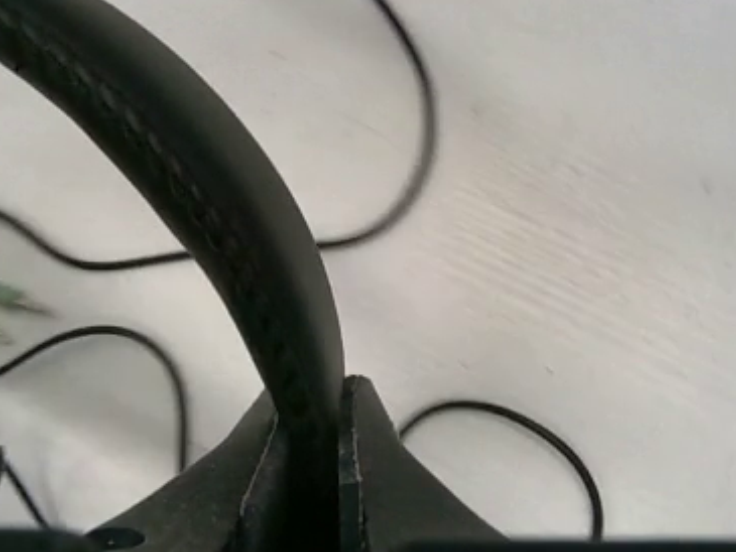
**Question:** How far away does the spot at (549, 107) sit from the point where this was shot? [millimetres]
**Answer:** 282 millimetres.

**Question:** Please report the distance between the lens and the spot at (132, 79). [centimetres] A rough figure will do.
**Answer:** 10 centimetres.

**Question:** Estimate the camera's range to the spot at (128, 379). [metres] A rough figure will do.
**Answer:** 0.30 metres.

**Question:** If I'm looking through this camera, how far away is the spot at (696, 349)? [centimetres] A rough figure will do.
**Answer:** 27 centimetres.

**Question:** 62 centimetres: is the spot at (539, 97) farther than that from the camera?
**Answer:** No.

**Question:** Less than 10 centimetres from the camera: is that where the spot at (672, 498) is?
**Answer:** No.

